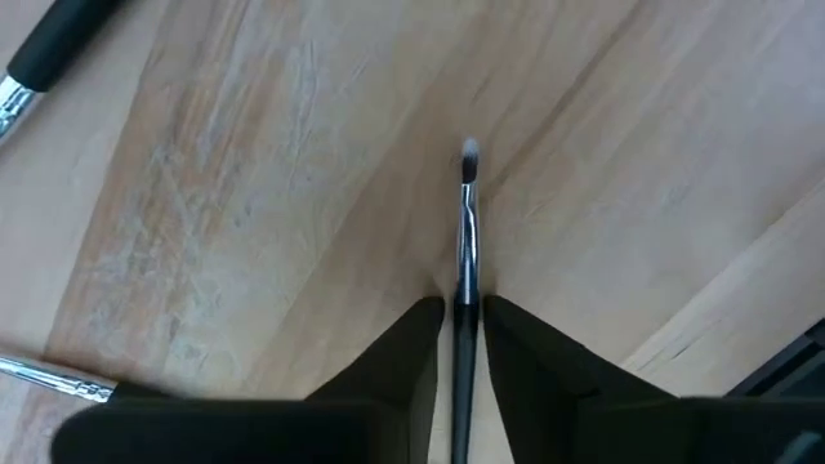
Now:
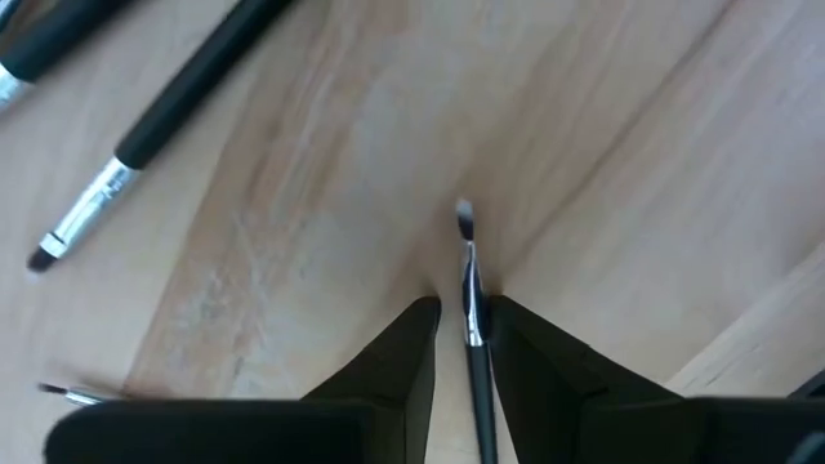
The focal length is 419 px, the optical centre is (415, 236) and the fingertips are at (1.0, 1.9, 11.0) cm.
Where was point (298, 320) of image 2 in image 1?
[238, 272]
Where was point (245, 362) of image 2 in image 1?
[180, 324]
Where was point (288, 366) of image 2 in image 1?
[229, 328]
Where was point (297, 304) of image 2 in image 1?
[234, 257]
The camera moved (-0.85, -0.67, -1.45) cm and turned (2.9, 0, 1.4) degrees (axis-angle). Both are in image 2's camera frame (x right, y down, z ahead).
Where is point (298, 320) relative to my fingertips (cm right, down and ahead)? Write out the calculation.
In image 1: (238, 272)
Lens distortion: small
Without the rotation = (238, 272) rotated by (-2.9, 0, -1.4) degrees = (238, 298)
Disparity in x = 238 − 298 = -60 px
Pixels from centre = 238 − 415 = -177 px
Depth = (focal length × move right − pixels from centre × move ahead) ÷ disparity = (419 × (-0.85) − (-177) × (-1.45)) ÷ (-60) = (-356.15 − 256.65) ÷ (-60) = -612.8 ÷ (-60) = 10.2 cm
Right of the camera = (x − centre x) × depth ÷ focal length = (298 − 415) × 10.2 ÷ 419 = -2.8 cm
Down from the camera = (y − centre y) × depth ÷ focal length = (320 − 236) × 10.2 ÷ 419 = 2.0 cm
From the fingertips = (right, down, depth) − fingertips = (-2.8, 2.0, 10.2) − (1.0, 1.9, 11.0) = (-3.8, 0.1, -0.8) cm
Between the fingers? maybe
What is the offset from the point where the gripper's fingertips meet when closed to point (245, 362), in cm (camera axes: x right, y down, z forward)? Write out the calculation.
In image 1: (180, 324)
Lens distortion: small
Without the rotation = (180, 324) rotated by (-2.9, 0, -1.4) degrees = (180, 352)
Disparity in x = 180 − 245 = -65 px
Pixels from centre = 180 − 415 = -235 px
Depth = (focal length × move right − pixels from centre × move ahead) ÷ disparity = (419 × (-0.85) − (-235) × (-1.45)) ÷ (-65) = (-356.15 − 340.75) ÷ (-65) = -696.9 ÷ (-65) = 10.7 cm
Right of the camera = (x − centre x) × depth ÷ focal length = (245 − 415) × 10.7 ÷ 419 = -4.3 cm
Down from the camera = (y − centre y) × depth ÷ focal length = (362 − 236) × 10.7 ÷ 419 = 3.2 cm
From the fingertips = (right, down, depth) − fingertips = (-4.3, 3.2, 10.7) − (1.0, 1.9, 11.0) = (-5.3, 1.3, -0.3) cm
Between the fingers? no
